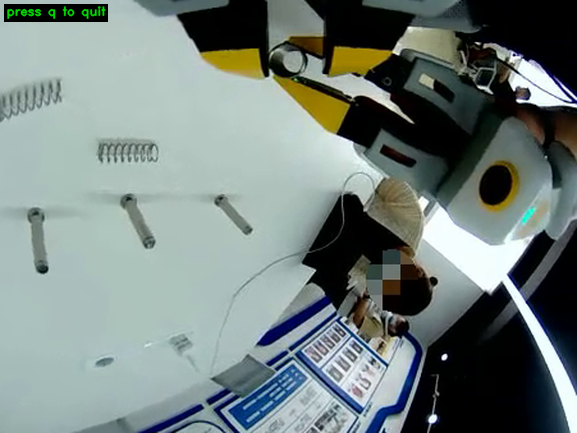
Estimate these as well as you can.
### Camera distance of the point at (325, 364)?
282.1 centimetres

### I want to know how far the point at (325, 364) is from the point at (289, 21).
328.7 centimetres

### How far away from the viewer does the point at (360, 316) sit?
224.3 centimetres

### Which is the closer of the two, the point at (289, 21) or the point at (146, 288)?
The point at (289, 21)

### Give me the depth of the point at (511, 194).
9.8 centimetres

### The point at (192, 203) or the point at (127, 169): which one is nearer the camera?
The point at (127, 169)

